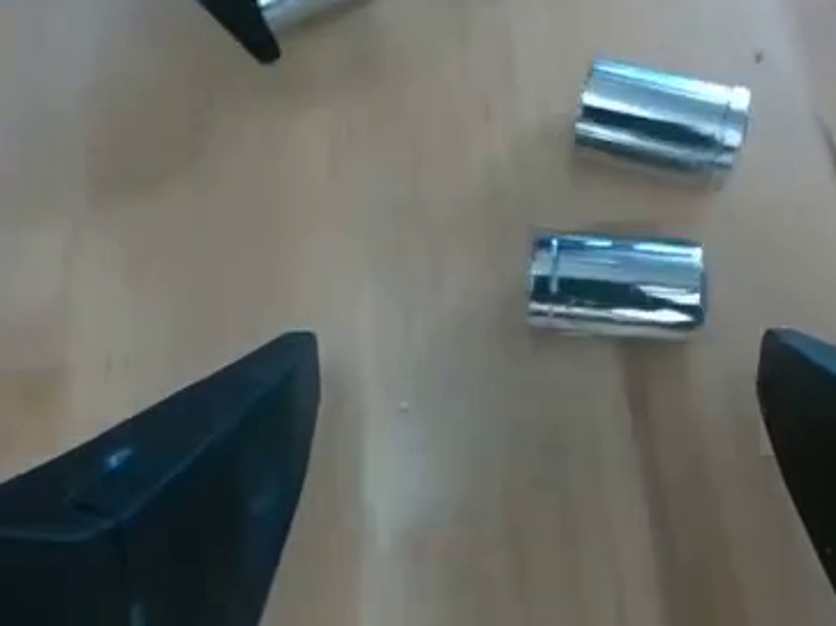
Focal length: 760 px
1. If we only count the gripper's forward direction, how far is the silver socket seen at [617, 287] from the fingertips (cm)?
The silver socket seen at [617, 287] is 0.9 centimetres ahead.
2. What two moves in the plane perpendicular to the gripper's axis would put the TCP in line with the silver socket seen at [617, 287] (cm)?
Translate 0.7 centimetres right and 0.8 centimetres up.
